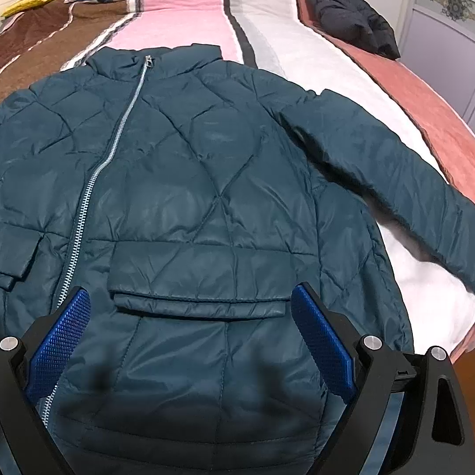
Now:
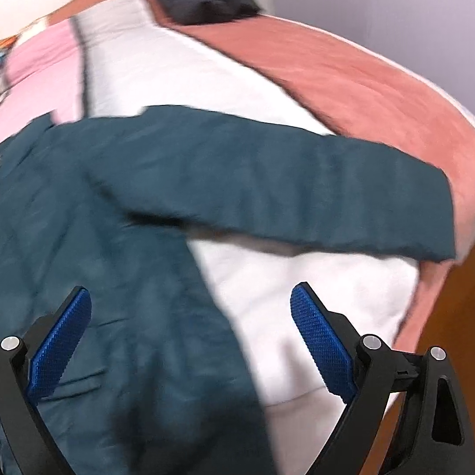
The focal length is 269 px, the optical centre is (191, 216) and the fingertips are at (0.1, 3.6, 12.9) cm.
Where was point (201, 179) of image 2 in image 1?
[383, 170]
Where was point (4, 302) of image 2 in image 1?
[165, 192]
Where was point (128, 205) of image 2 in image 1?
[328, 160]
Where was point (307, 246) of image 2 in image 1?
[435, 257]
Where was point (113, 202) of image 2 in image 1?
[306, 150]
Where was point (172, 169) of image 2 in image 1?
[364, 150]
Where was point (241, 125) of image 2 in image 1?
[402, 146]
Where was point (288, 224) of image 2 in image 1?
[430, 235]
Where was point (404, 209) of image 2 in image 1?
out of view
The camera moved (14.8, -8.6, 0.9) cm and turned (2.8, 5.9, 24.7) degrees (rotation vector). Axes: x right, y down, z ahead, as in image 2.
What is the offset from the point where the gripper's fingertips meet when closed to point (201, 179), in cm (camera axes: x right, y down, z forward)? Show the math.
In image 1: (383, 170)
Lens distortion: too large to triangulate
Estimated depth ≈ 26.5 cm
Right of the camera = (x - centre x) · depth / focal length = (201 - 191) · 26.5 / 269 = 1.0 cm
Down from the camera = (y - centre y) · depth / focal length = (179 - 216) · 26.5 / 269 = -3.6 cm
From the fingertips = (right, down, depth) - fingertips = (1.0, -3.6, 26.5) - (0.1, 3.6, 12.9) = (0.9, -7.2, 13.6) cm
If I closed now, would that point be between the fingertips? no
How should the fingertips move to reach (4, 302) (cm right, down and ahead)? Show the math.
In image 1: (165, 192)
Lens distortion: too large to triangulate
Estimated depth ≈ 22.0 cm
Right of the camera ≈ -19.6 cm
Down from the camera ≈ 9.1 cm
From the fingertips = (right, down, depth) - fingertips = (-19.6, 9.1, 22.0) - (0.1, 3.6, 12.9) = (-19.7, 5.5, 9.1) cm
If I closed now, would that point be between the fingertips? no
